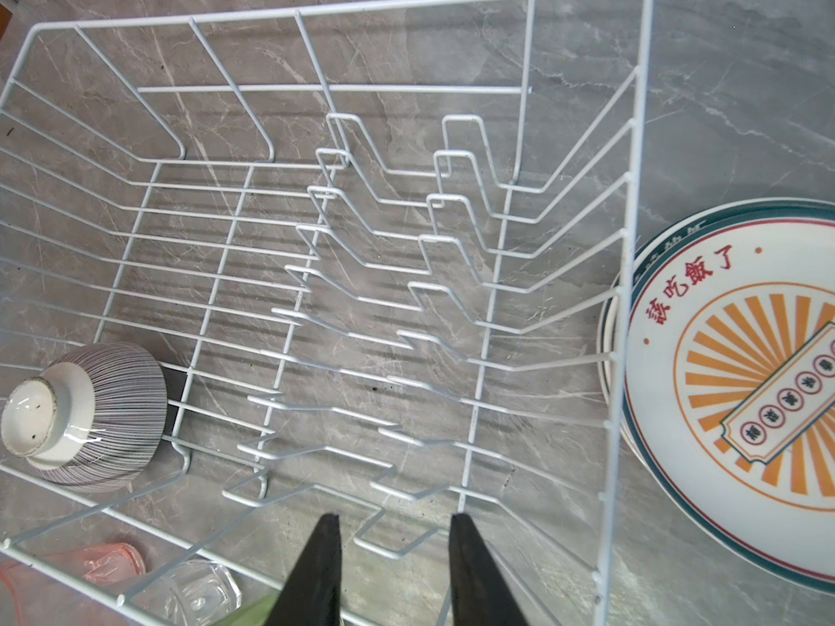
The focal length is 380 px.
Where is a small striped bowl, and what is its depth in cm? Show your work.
Location: (84, 416)
Endpoints: (53, 361), (130, 480)
Size in pixels = sqrt((130 - 53)**2 + (480 - 361)**2) = 142 px
Actual size ~ 10.0 cm
Depth = focal length * actual size / size in pixels = 380 * 10.0 / 142 = 26.8 cm
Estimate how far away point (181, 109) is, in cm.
41.3
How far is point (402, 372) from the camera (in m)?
0.288
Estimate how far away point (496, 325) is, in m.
0.252
